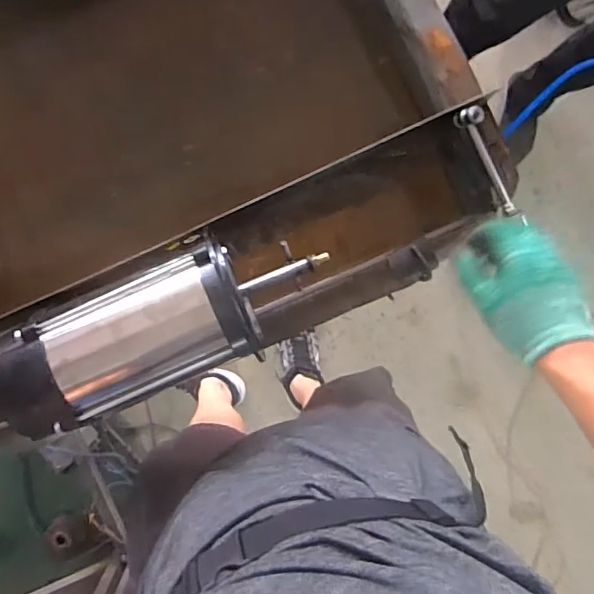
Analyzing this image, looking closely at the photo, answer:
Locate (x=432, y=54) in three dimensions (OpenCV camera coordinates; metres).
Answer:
(0.150, -0.278, 0.560)

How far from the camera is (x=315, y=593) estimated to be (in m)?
0.30

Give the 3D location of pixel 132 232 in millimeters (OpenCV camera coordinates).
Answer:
(-266, -106, 754)

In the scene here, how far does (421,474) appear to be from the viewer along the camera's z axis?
1.585ft

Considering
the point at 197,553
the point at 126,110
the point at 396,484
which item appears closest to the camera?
the point at 197,553

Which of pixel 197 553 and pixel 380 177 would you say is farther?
pixel 380 177

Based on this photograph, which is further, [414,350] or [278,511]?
[414,350]

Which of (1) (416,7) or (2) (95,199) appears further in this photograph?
(2) (95,199)

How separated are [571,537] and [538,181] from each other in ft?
2.83

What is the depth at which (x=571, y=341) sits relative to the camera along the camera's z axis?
0.46 meters

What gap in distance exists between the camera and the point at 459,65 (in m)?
0.56

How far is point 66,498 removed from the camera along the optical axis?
132.9 cm

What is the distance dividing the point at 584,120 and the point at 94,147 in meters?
1.20

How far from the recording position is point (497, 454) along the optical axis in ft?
4.50

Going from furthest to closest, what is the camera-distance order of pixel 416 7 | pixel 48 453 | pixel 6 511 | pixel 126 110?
pixel 6 511 > pixel 48 453 > pixel 126 110 > pixel 416 7

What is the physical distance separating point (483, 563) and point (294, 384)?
89.0cm

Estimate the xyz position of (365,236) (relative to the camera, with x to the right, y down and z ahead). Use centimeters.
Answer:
(9.8, -9.6, 76.1)

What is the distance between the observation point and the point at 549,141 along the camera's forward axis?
4.286ft

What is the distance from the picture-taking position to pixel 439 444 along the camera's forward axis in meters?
1.41

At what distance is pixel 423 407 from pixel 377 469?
3.204ft

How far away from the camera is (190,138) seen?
0.72 m

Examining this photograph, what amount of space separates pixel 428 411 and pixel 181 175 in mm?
973

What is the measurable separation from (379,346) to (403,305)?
0.13m
